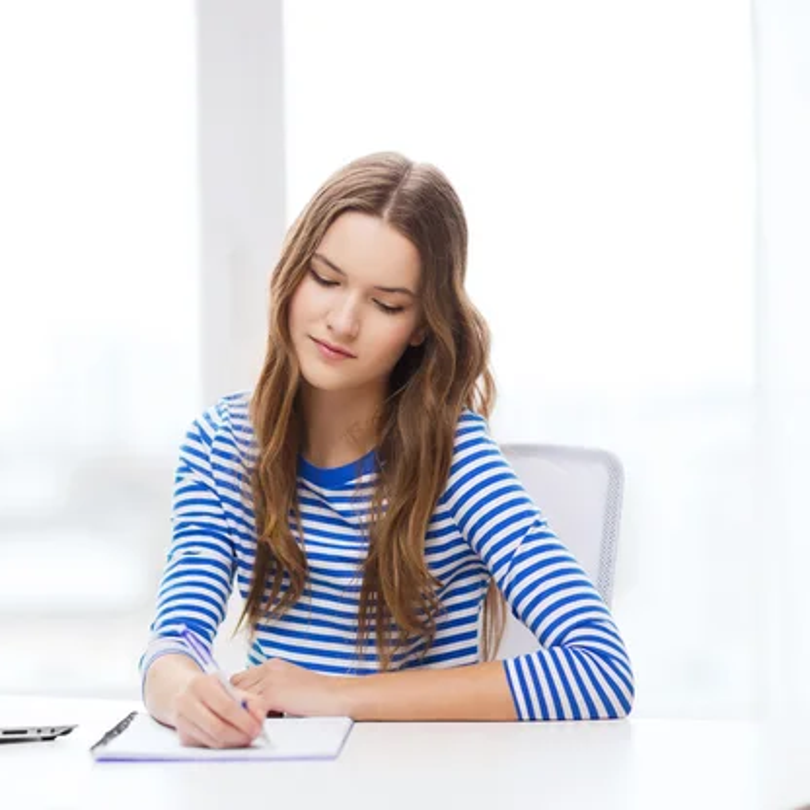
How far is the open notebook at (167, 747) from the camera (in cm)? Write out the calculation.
Edge pixels: (101, 737), (348, 737)
Real span ~ 20.0 cm
Span in the image = 348 - 101 = 247 px
Focal length ~ 2550 px
Depth = focal length * real span / span in the image = 2550 * 20.0 / 247 = 206.5 cm
